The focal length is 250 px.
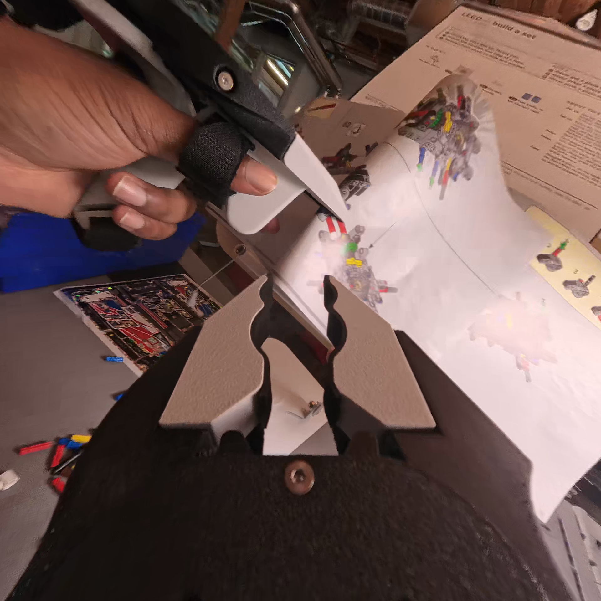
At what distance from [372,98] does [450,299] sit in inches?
10.26

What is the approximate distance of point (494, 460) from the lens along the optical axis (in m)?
0.056

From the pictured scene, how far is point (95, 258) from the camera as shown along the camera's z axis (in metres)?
0.327

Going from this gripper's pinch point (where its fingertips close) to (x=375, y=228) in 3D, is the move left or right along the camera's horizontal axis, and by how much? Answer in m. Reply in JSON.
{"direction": "right", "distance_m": 0.053}

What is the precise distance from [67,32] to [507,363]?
6665 mm

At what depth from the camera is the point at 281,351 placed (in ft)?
1.450

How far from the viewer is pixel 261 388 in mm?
71

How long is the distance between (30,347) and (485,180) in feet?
1.401

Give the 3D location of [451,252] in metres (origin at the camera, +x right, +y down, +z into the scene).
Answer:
(0.120, -0.039, 0.201)

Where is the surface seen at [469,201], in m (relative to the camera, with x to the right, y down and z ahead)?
(0.134, -0.078, 0.200)

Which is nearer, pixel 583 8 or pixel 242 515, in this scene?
pixel 242 515

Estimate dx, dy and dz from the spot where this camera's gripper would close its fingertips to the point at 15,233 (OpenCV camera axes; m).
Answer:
(-0.262, -0.047, 0.079)

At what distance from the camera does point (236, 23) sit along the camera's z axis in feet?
10.794

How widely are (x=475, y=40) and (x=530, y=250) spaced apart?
0.298 metres

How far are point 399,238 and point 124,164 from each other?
0.171 metres

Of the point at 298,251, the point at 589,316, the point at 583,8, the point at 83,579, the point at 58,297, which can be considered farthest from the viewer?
the point at 583,8

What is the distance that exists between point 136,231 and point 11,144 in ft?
0.174

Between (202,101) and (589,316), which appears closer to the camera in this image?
(202,101)

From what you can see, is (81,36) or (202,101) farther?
(81,36)

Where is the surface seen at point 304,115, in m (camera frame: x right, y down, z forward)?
(0.005, -0.217, 0.296)

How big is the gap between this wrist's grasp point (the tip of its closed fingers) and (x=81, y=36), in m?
5.693

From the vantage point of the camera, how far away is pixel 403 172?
0.177 meters

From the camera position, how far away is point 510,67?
11.41 inches

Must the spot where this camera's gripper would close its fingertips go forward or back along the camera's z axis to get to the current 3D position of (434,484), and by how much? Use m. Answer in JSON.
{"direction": "back", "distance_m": 0.104}

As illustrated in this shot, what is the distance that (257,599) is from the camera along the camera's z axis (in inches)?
1.44

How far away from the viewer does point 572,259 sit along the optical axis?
19.8 cm

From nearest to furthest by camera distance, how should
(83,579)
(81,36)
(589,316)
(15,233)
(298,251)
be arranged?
1. (83,579)
2. (298,251)
3. (589,316)
4. (15,233)
5. (81,36)
